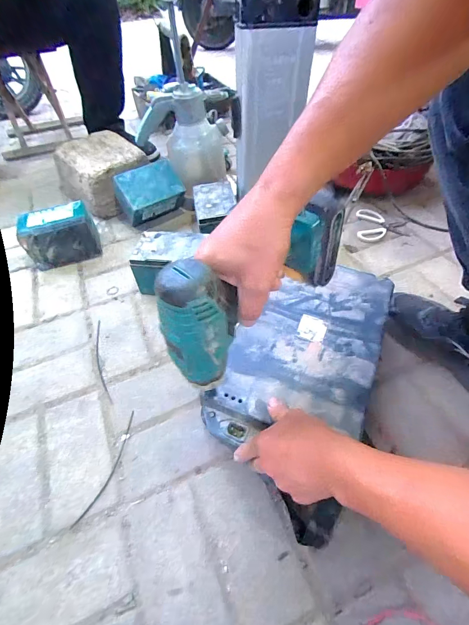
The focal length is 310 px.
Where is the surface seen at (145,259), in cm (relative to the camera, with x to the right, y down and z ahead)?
(-17.5, -10.3, 61.3)

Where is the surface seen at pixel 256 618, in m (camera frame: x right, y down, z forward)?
(0.026, 0.355, 0.362)

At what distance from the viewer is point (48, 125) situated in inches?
47.74

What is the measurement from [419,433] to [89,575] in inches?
19.64

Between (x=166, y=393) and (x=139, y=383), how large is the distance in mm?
55

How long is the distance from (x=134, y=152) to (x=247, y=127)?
1.133 ft

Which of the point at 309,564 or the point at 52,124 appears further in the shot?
the point at 52,124

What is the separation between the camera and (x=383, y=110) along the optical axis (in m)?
0.23

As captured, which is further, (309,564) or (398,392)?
(398,392)

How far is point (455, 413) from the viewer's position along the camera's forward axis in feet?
1.67

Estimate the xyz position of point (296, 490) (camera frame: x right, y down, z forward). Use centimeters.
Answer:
(6.2, 18.0, 31.5)

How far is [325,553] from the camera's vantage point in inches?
15.67

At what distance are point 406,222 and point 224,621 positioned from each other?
0.87 metres

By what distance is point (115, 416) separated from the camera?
518 millimetres

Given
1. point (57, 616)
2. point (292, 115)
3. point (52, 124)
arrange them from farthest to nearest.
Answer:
point (52, 124) → point (292, 115) → point (57, 616)

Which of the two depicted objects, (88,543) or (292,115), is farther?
(292,115)

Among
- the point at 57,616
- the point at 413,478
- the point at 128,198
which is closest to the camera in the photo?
the point at 413,478

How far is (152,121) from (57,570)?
0.86 meters

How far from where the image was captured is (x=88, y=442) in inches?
19.38

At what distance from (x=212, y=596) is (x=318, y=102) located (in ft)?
1.72

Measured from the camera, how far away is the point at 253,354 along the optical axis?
1.475 feet

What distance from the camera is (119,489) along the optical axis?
1.481 feet

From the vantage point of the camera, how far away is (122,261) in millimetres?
757
